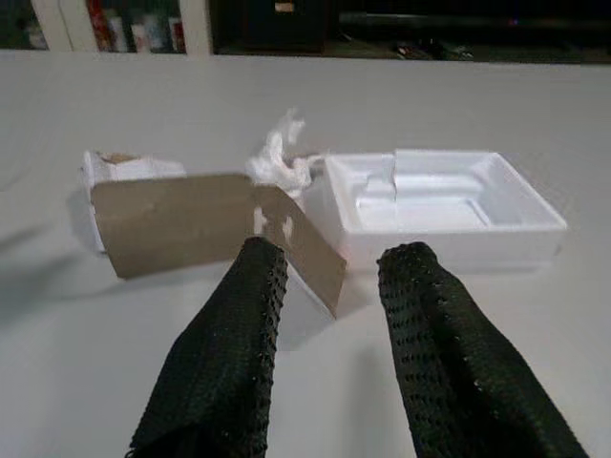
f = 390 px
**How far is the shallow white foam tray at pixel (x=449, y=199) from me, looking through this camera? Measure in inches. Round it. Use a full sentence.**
The shallow white foam tray at pixel (x=449, y=199) lies at roughly 12 inches from the camera.

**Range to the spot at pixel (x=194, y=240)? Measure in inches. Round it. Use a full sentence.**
The z-distance from the camera to the spot at pixel (x=194, y=240) is 9 inches.

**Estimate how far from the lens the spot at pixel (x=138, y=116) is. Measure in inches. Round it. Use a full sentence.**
The depth of the spot at pixel (x=138, y=116) is 17 inches.

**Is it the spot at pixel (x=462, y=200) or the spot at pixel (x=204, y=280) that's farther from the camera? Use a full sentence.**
Ranking the spot at pixel (x=462, y=200) and the spot at pixel (x=204, y=280) by depth, the farther comes out as the spot at pixel (x=462, y=200).

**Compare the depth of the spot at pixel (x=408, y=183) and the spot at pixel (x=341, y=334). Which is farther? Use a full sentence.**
From the camera's viewpoint, the farther of the spot at pixel (x=408, y=183) and the spot at pixel (x=341, y=334) is the spot at pixel (x=408, y=183).

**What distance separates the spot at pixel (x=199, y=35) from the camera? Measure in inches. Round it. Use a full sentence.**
The depth of the spot at pixel (x=199, y=35) is 39 inches.

